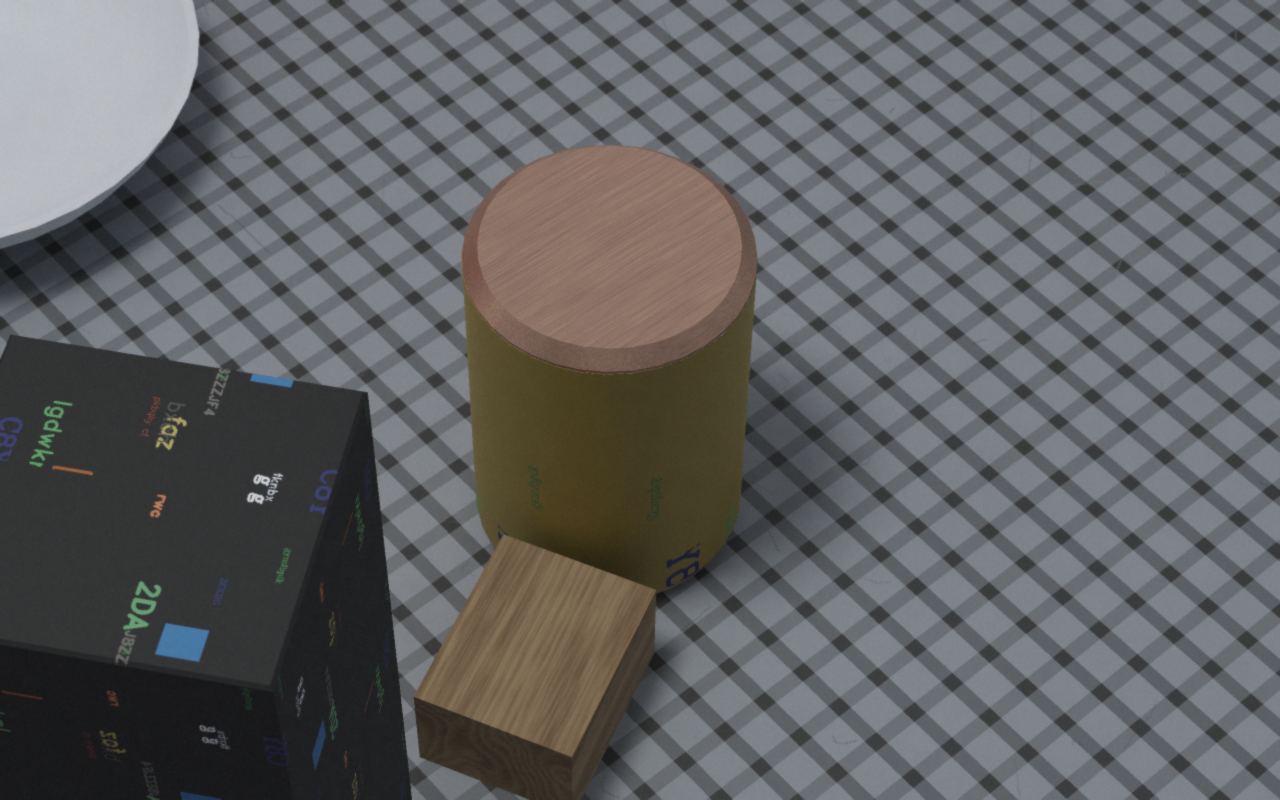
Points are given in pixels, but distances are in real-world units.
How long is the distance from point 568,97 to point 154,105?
128 mm

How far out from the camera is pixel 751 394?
802 mm

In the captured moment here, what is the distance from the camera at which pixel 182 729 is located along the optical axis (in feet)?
1.709

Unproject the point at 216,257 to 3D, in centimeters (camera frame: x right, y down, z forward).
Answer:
(-12.7, -4.3, 83.1)

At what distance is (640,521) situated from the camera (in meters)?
0.726

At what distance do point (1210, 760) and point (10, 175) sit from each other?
0.395 metres

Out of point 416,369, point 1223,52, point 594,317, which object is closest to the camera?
point 594,317

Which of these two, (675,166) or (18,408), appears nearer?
(18,408)

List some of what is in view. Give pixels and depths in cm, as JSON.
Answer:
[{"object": "block", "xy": [536, 673], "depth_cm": 70.9}]

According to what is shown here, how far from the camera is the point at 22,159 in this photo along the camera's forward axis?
848 millimetres

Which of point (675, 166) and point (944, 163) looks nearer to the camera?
point (675, 166)

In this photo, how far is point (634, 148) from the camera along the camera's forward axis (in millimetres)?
711

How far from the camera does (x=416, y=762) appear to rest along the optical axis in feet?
2.388

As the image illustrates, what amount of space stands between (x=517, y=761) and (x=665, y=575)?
0.238 ft

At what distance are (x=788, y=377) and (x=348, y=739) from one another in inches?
10.21

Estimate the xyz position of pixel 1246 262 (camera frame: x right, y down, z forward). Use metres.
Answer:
(0.182, -0.041, 0.835)

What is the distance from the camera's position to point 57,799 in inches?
21.82

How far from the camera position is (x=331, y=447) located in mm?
535
